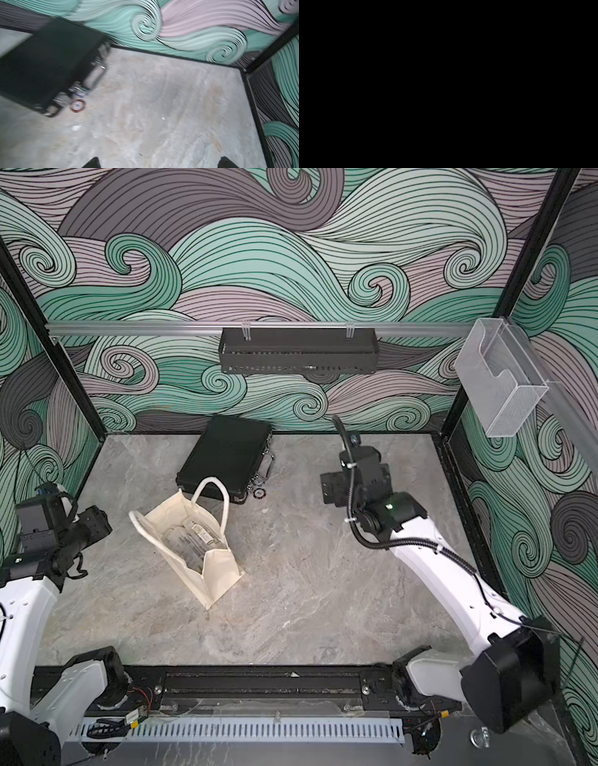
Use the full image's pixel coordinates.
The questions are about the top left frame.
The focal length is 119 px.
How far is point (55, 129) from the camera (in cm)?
31.7
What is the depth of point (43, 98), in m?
0.289
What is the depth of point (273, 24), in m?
0.406
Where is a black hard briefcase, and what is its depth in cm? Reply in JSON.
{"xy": [40, 65], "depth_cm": 32.9}
